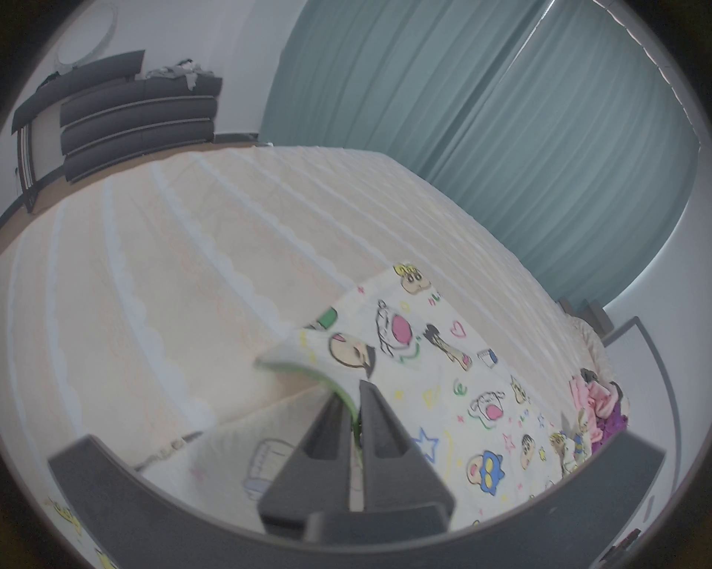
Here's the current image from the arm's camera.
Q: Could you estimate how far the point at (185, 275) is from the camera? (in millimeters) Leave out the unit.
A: 119
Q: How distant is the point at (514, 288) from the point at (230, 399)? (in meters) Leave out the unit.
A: 0.626
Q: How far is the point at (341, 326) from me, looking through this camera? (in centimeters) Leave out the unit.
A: 14.5
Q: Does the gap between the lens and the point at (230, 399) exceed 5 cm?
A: Yes
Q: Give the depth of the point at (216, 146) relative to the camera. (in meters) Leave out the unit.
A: 1.210
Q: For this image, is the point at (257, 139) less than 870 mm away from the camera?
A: No
